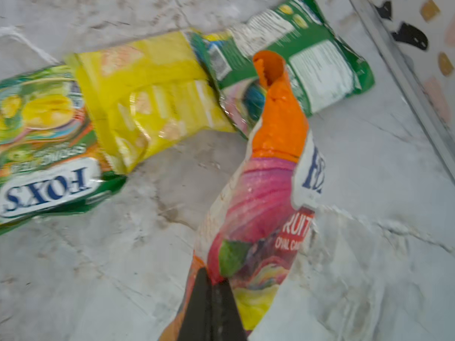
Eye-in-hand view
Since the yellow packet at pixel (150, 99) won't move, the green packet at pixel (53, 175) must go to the right in the image to meet it.
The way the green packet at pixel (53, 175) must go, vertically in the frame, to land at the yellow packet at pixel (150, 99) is up.
